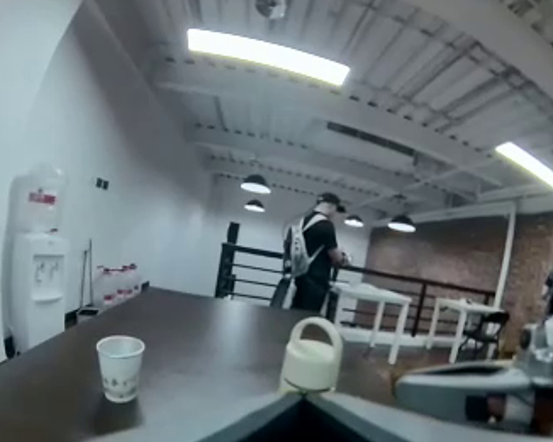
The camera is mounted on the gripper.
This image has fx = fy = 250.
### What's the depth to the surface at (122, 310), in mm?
Approximately 698 mm

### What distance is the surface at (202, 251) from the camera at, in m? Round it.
Approximately 5.39 m

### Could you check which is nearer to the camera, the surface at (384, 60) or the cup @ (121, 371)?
The cup @ (121, 371)

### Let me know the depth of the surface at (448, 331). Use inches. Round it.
Approximately 127 in

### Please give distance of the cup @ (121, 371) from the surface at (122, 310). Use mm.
Approximately 470 mm

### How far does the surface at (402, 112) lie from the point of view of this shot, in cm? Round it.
Approximately 289 cm

